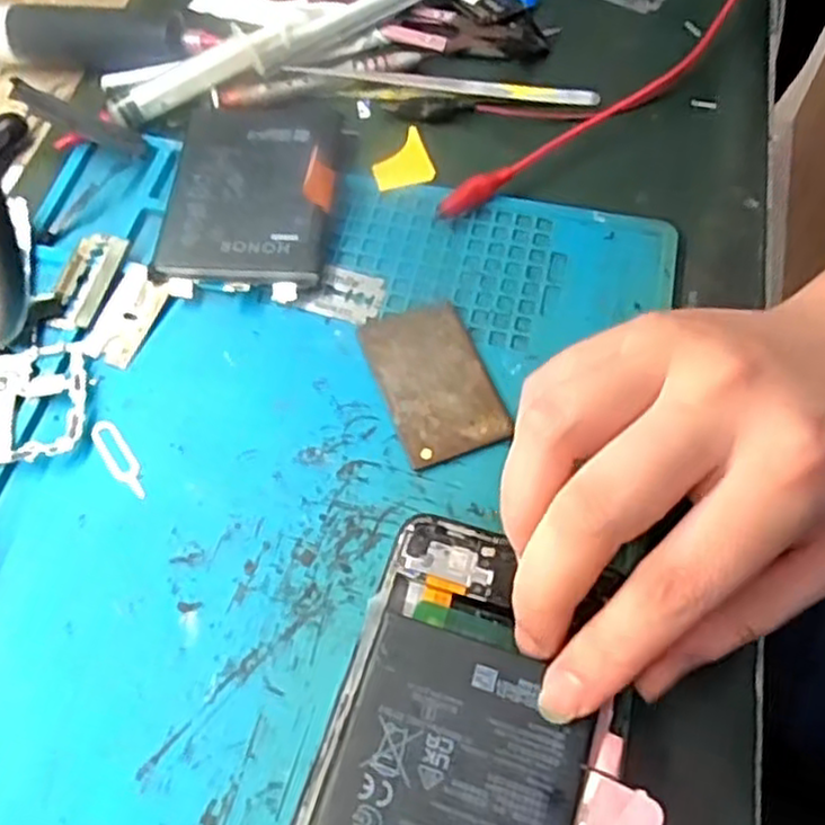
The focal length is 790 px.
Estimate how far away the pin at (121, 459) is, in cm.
26.5
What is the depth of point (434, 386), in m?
0.274
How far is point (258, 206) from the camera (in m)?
0.310
